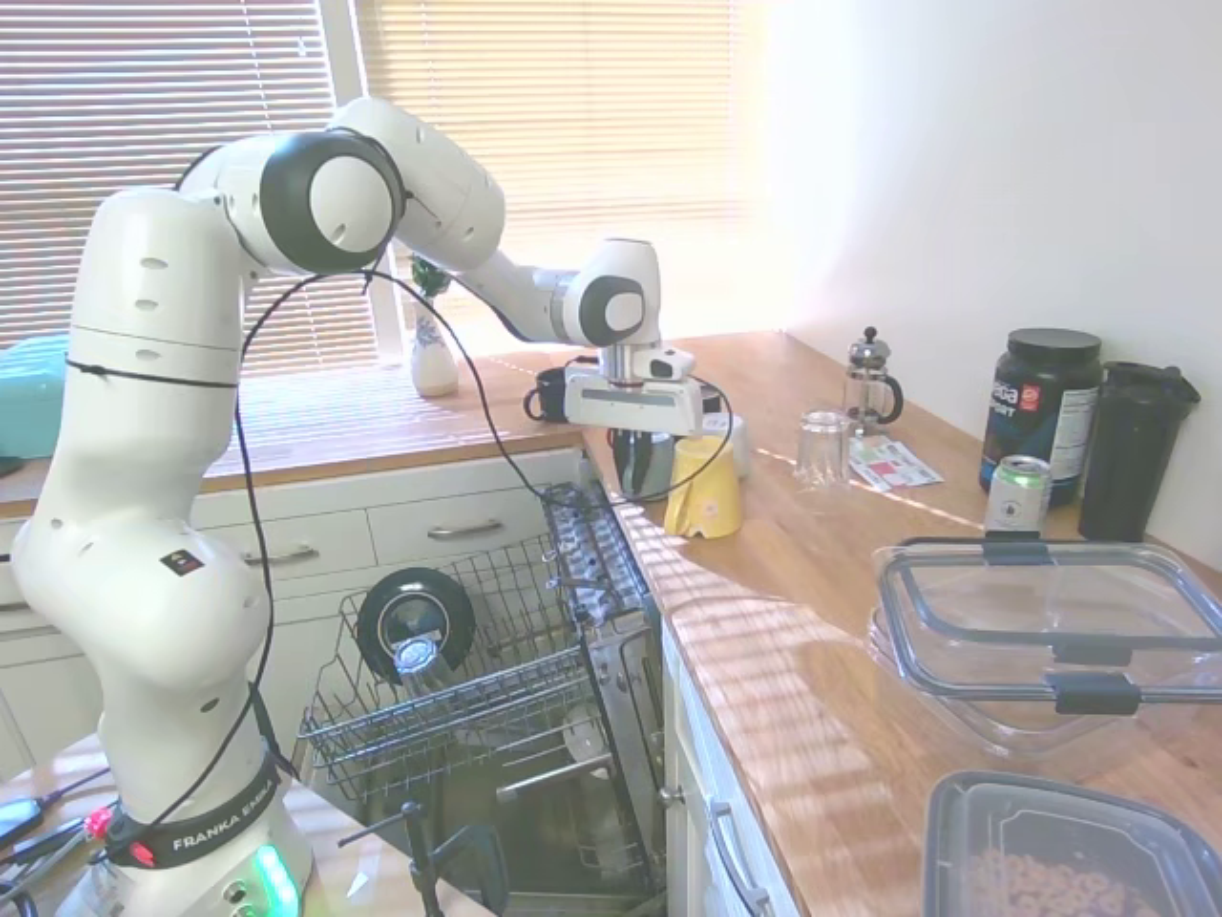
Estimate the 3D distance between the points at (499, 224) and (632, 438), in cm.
39.4
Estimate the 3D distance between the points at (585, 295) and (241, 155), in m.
0.399
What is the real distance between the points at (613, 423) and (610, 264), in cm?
22.8
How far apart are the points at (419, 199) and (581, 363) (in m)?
0.424
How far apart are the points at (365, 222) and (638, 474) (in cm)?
58.1
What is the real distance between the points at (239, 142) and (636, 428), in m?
0.595
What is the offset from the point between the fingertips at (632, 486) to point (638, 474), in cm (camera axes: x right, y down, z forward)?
0.7, -1.7, -2.3
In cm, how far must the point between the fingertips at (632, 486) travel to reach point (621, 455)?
5.1
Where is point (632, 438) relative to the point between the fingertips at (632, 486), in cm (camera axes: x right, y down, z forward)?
-0.1, -6.8, -3.8
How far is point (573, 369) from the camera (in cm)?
106.4
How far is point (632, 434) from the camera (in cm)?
104.5
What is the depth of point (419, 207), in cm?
67.3
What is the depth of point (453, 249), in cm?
72.1
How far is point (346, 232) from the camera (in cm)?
55.7
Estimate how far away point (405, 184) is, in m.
0.653
